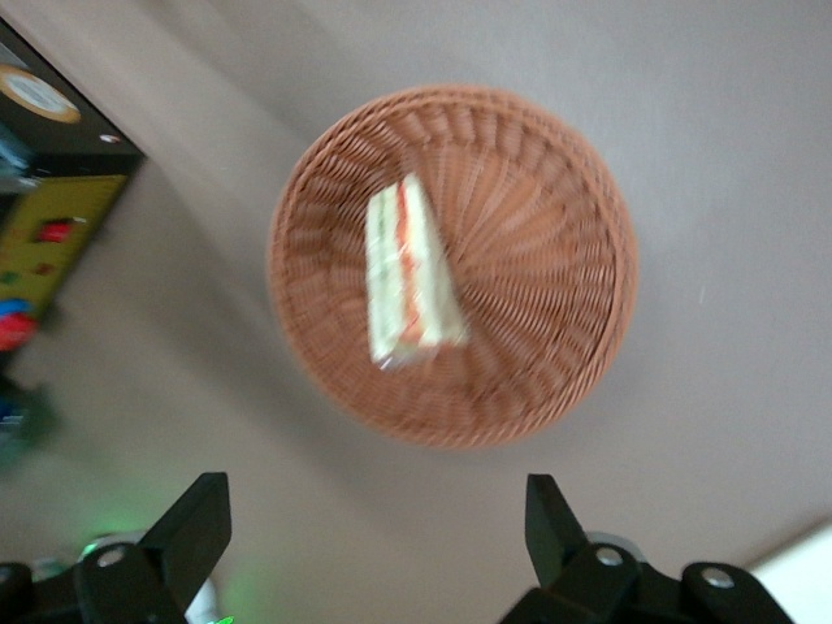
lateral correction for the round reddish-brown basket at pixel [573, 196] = right
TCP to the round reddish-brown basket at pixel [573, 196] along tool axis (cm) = 24
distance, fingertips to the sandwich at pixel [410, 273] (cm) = 22
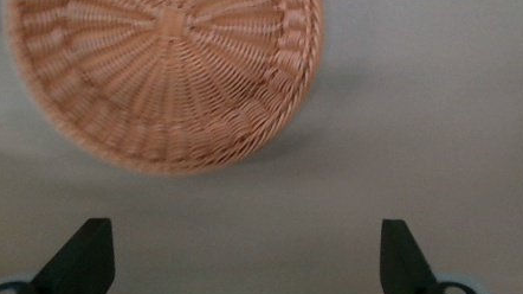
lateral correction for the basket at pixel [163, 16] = left
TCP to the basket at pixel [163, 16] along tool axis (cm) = 32
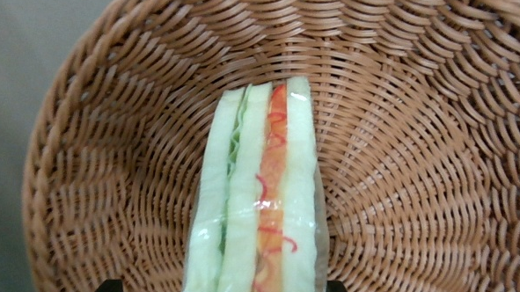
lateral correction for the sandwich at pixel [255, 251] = right
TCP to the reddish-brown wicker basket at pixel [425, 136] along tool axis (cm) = 3
